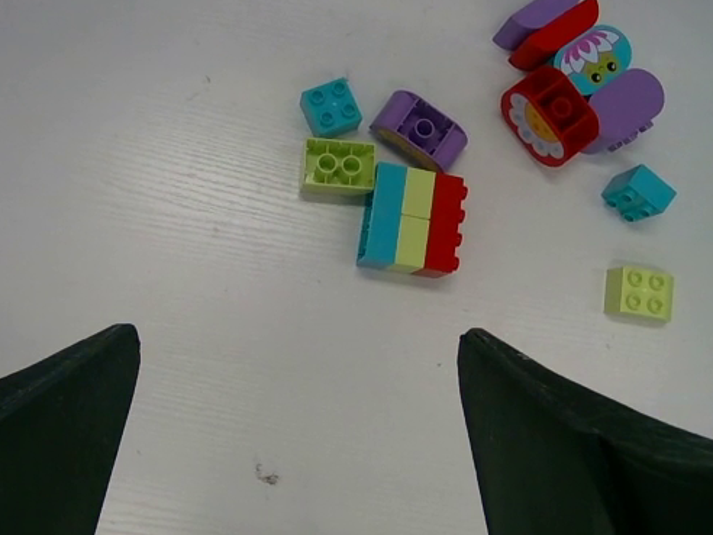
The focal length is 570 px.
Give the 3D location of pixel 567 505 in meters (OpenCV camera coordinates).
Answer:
(0.031, 0.035, 0.085)

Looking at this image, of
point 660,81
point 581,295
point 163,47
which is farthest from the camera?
point 660,81

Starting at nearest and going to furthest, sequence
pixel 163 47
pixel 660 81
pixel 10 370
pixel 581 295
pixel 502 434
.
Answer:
1. pixel 502 434
2. pixel 10 370
3. pixel 163 47
4. pixel 581 295
5. pixel 660 81

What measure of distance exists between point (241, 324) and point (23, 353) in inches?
5.36

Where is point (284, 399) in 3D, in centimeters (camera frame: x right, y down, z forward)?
(-4.6, 8.5, 36.1)

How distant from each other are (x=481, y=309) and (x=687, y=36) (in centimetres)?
27.5

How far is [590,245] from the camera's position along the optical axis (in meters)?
0.416

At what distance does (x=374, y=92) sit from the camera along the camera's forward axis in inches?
15.86

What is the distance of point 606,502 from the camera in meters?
0.073

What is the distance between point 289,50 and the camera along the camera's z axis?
0.396 m

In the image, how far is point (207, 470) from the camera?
34.7cm

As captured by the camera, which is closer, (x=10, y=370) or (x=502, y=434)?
(x=502, y=434)

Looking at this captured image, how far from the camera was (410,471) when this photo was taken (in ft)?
1.212

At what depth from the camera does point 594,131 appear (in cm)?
38.8

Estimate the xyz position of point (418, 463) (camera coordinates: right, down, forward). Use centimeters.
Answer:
(4.0, 12.8, 37.1)

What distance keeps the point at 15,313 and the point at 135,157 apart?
0.412 ft

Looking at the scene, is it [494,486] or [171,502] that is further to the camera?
[171,502]

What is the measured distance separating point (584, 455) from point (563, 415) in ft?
0.036

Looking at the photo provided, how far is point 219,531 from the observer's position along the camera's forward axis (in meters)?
0.342

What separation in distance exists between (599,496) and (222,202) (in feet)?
1.079

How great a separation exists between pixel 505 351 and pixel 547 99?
30.7 cm

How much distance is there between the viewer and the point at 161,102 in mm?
374

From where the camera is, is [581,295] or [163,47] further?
[581,295]
